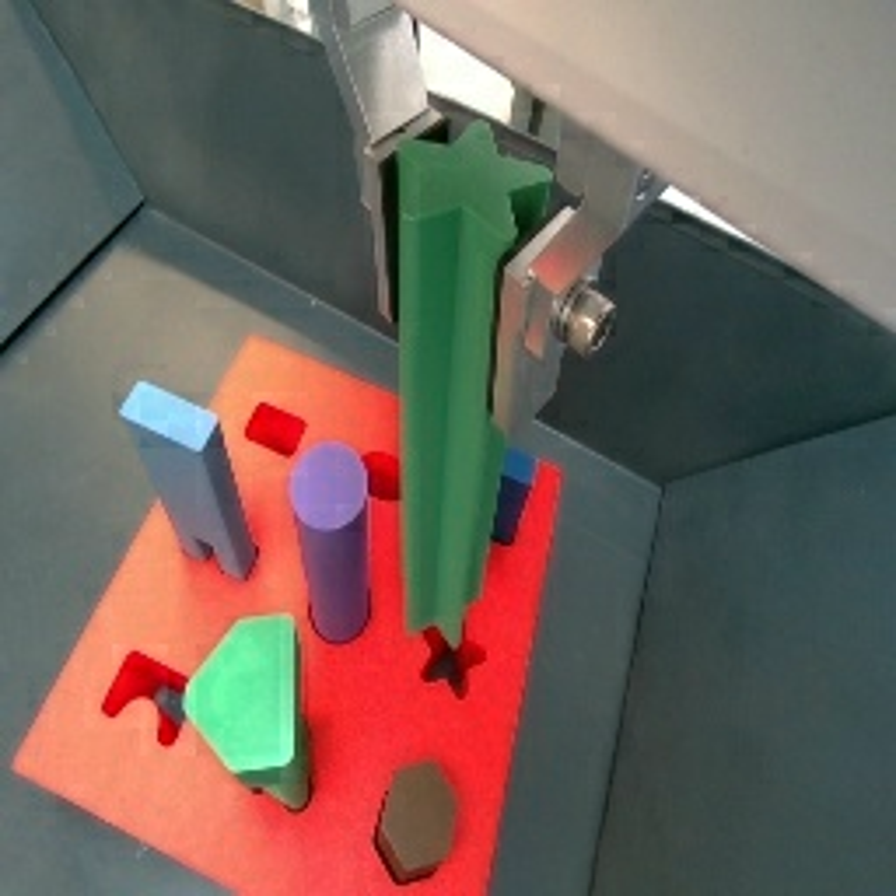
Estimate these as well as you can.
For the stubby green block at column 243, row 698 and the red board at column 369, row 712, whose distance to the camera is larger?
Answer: The red board.
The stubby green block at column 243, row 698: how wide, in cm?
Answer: 3.6 cm.
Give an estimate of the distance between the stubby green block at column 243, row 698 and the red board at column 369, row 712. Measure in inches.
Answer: 4.4 in.
